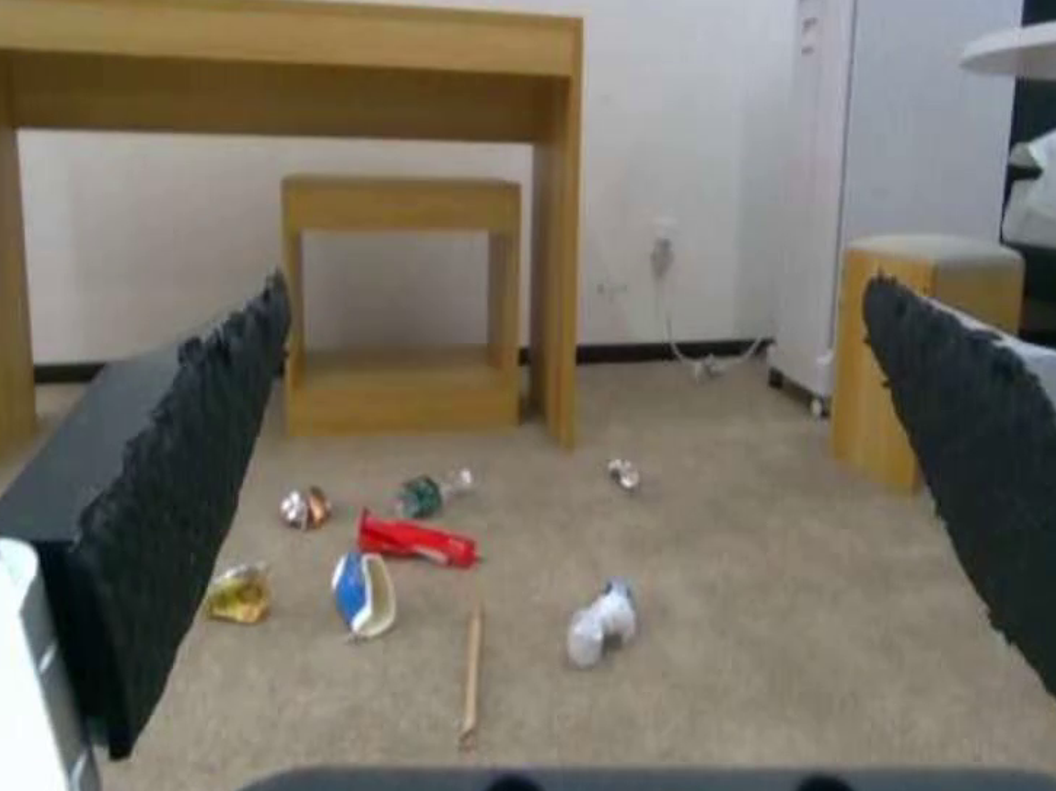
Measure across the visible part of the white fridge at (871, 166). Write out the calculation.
Actual size: about 57.4 cm
Edges: (786, 158), (1003, 180)
Size in pixels = sqrt((1003 - 786)^2 + (180 - 158)^2) = 218 px
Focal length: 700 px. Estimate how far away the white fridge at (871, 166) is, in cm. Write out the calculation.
Depth = focal length * actual size / size in pixels = 700 * 57.4 / 218 = 184.3 cm
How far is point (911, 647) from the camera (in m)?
1.038
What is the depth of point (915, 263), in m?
1.477
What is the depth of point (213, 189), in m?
2.014
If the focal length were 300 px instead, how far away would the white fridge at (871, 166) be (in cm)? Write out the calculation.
Depth = focal length * actual size / size in pixels = 300 * 57.4 / 218 = 79.0 cm
